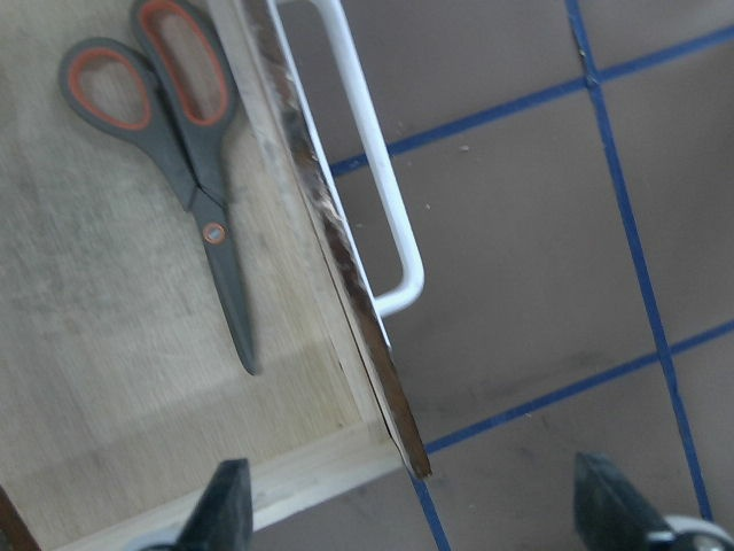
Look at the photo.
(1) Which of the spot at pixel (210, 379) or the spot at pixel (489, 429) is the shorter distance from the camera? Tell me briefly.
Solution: The spot at pixel (210, 379) is closer.
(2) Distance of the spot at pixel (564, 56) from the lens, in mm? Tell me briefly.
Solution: I'd estimate 409 mm.
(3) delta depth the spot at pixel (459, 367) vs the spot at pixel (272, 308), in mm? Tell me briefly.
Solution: by 147 mm
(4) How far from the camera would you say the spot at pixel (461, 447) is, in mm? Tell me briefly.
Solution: About 451 mm from the camera.
